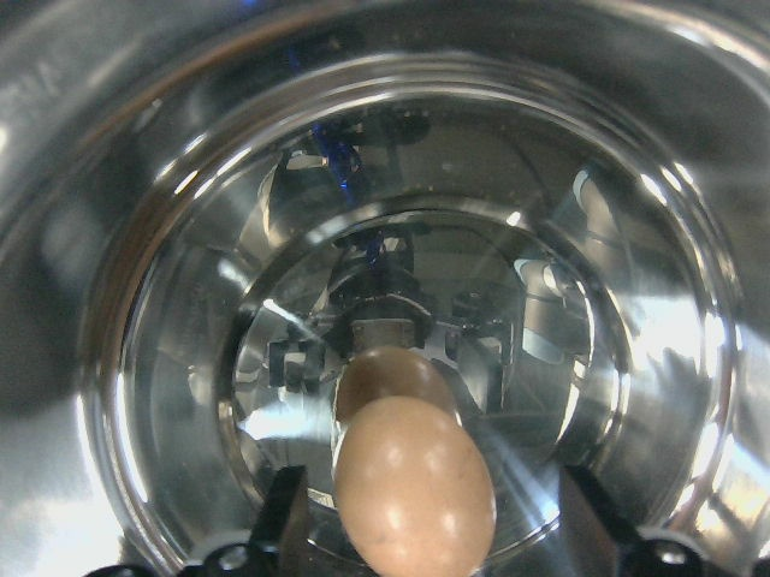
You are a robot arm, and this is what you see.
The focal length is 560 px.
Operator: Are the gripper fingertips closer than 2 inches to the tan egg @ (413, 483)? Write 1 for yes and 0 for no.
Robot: 1
